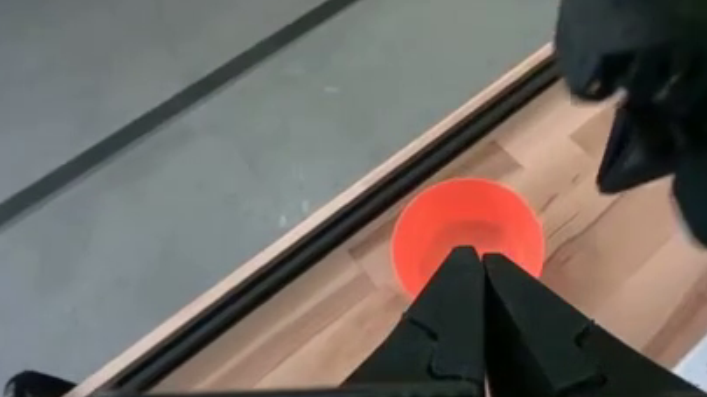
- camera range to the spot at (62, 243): 1.62 m
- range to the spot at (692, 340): 0.40 m
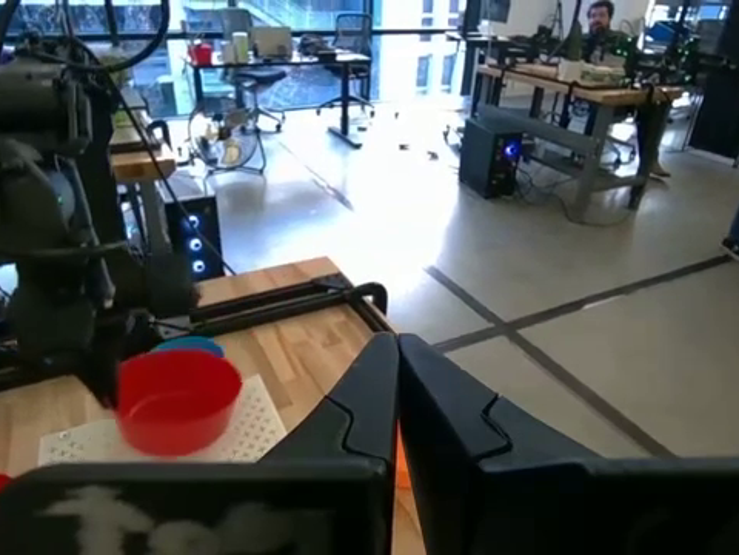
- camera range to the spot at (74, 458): 0.45 m
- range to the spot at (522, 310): 2.47 m
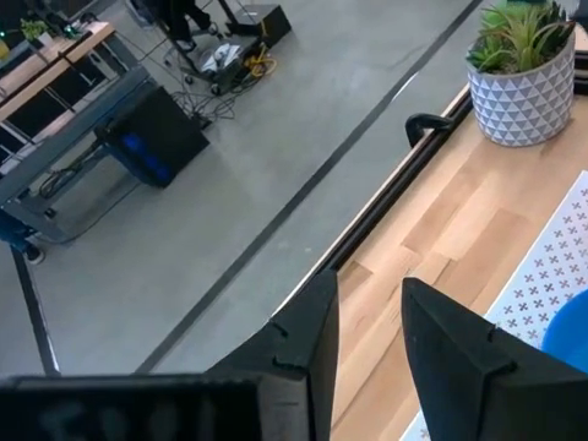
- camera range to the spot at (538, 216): 0.46 m
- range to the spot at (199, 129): 2.73 m
